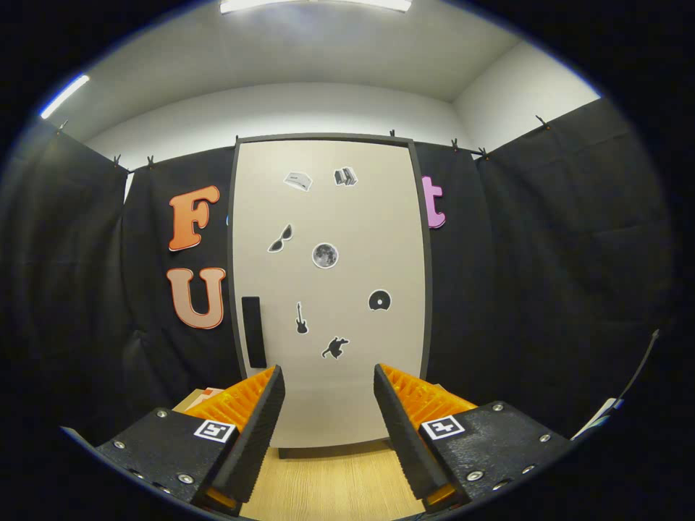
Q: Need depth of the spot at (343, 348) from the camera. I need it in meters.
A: 0.383
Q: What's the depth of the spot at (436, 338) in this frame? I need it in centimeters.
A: 107.5
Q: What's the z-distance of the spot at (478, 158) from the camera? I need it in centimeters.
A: 118.7
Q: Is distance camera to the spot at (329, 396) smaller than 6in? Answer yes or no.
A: No.
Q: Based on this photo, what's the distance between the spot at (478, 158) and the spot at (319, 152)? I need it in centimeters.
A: 127.6
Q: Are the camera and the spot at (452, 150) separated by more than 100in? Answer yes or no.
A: No.
